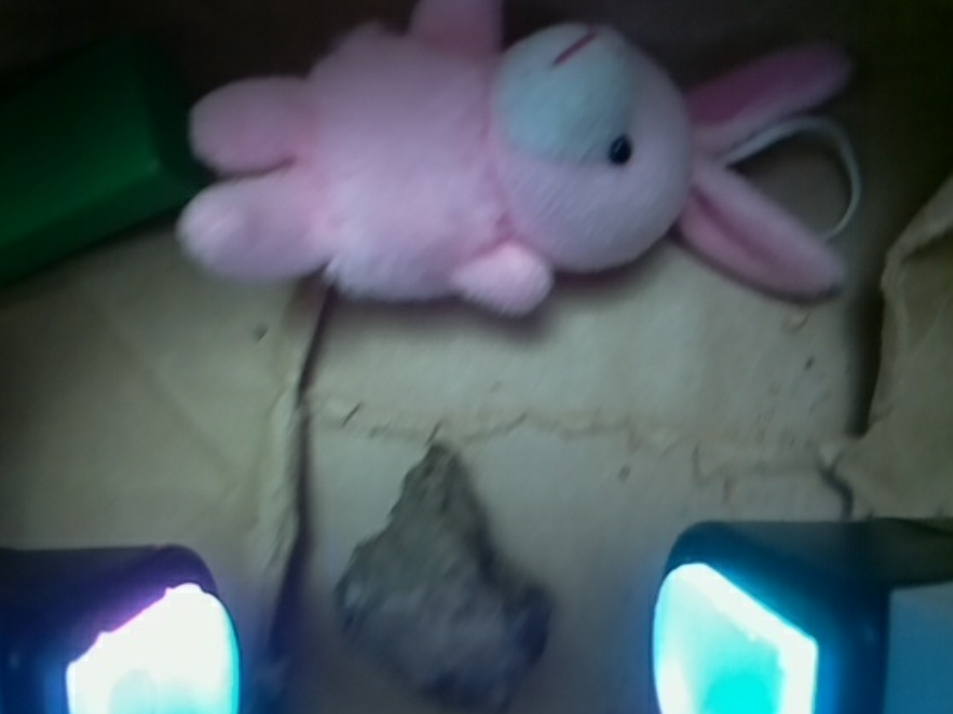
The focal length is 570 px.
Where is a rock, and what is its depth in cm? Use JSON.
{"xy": [433, 605], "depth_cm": 8.0}
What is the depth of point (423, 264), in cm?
9.0
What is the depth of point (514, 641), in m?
0.080
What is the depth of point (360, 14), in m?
0.106
